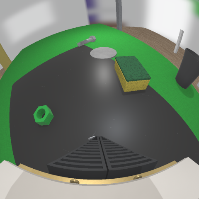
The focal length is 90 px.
Q1. I'm trying to tell which is farther from the camera, the spot at (51, 107) or the spot at (84, 41). Answer in a sentence.
A1. The spot at (84, 41) is farther.

Q2. i need the depth for the bolt at (91, 39)
Answer in inches. No need to be exact. Tell me briefly.
A2. Around 15 in.

Q3. depth check: the nut at (40, 113) beyond the coaster at (103, 53)? Answer yes or no.
A3. no

Q4. how far is the nut at (40, 113) from the cup at (185, 70) in real life
Answer in inches. No need to be exact. Answer in a sentence.
A4. That's roughly 15 in.

Q5. How far off is the sponge at (131, 73) from whoever took this picture, in inches? No need to be exact. Tell me briefly.
A5. 7 in or so.

Q6. Distance of the cup at (185, 70) from the lens, in inches? No need to be exact. Tell me briefly.
A6. Roughly 6 in.

Q7. At what distance from the camera does the spot at (116, 91) appear, in inches? No need to be exact. Answer in a sentence.
A7. Its depth is about 8 in.

Q8. Guess how far the spot at (110, 105) is from the lens. Answer in inches. No need to be exact. Tell me briefly.
A8. Depth: 7 in.

